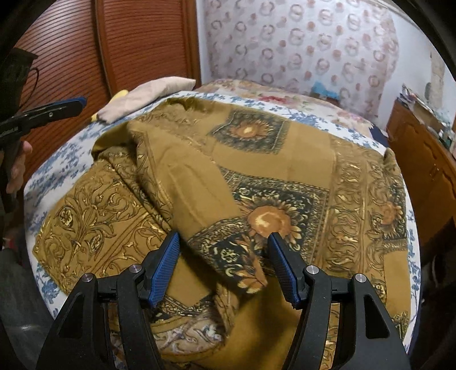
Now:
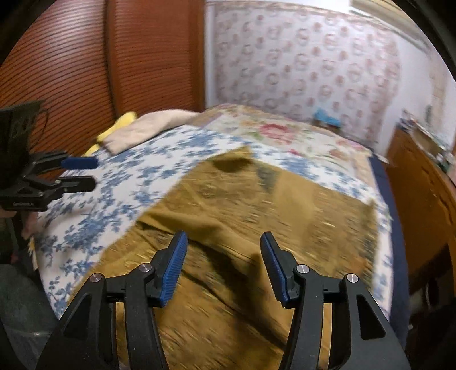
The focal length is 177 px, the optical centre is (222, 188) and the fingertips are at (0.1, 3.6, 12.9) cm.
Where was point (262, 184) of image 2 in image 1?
[272, 132]
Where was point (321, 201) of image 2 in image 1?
[338, 148]
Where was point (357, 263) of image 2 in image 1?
[390, 210]
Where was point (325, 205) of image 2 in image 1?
[343, 151]
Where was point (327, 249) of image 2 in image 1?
[356, 191]
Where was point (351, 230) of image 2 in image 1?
[376, 174]
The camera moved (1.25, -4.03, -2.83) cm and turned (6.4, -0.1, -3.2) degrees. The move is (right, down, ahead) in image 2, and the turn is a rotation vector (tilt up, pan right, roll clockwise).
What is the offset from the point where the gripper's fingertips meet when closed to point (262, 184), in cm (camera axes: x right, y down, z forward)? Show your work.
Match in image 1: (272, 132)
Lens distortion: too large to triangulate
Depth ≈ 25.6 cm
Right of the camera = (x − centre x) × depth / focal length = (262 − 222) × 25.6 / 177 = 5.8 cm
Down from the camera = (y − centre y) × depth / focal length = (184 − 188) × 25.6 / 177 = -0.6 cm
From the fingertips = (right, down, depth) − fingertips = (5.8, -0.6, 25.6) − (0.1, 3.6, 12.9) = (5.7, -4.2, 12.7) cm
Would closing now pinch that exact spot? no
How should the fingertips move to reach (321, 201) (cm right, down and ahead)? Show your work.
Match in image 1: (338, 148)
Lens distortion: too large to triangulate
Depth ≈ 21.5 cm
Right of the camera ≈ 13.6 cm
Down from the camera ≈ 1.9 cm
From the fingertips = (right, down, depth) − fingertips = (13.6, 1.9, 21.5) − (0.1, 3.6, 12.9) = (13.5, -1.7, 8.6) cm
Would closing now pinch that exact spot? no
